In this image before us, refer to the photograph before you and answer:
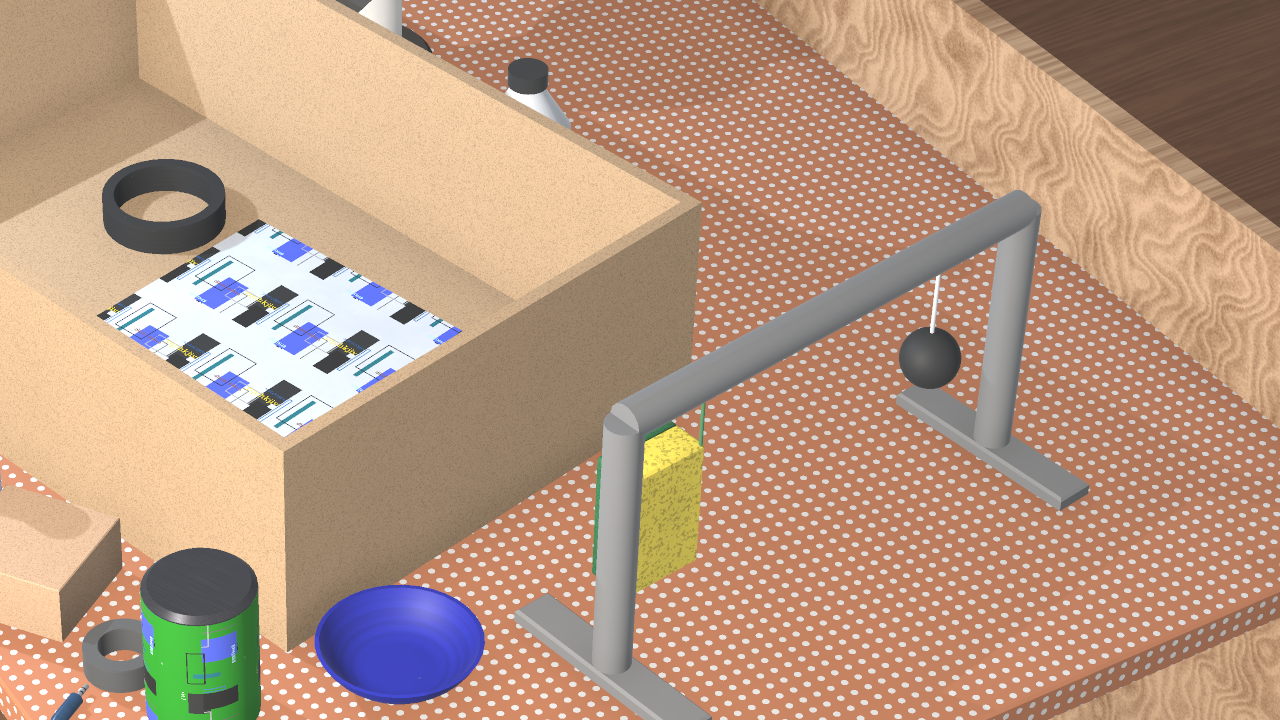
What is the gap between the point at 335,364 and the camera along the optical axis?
2.651 metres

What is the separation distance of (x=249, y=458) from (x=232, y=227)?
48.3 centimetres

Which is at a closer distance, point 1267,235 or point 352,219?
point 1267,235

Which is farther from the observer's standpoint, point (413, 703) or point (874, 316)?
point (874, 316)

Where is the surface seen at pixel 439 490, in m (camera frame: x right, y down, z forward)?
(-0.136, 0.088, 2.456)

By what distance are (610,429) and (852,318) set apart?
0.204m

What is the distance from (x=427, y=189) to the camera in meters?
2.741

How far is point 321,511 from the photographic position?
2.362m

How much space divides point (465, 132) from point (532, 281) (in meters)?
0.122

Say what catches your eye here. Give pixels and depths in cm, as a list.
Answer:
- can [201,637]: 227.0 cm
- bowl [399,643]: 241.1 cm

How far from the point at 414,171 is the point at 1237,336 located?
626 mm

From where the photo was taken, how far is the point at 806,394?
104.46 inches

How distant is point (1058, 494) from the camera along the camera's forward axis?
2555mm

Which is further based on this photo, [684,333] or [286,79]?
[286,79]

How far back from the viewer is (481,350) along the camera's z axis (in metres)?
2.419

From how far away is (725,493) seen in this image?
2.558 metres

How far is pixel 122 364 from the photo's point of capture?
2391mm

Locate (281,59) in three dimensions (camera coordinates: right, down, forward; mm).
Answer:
(-276, -232, 2798)
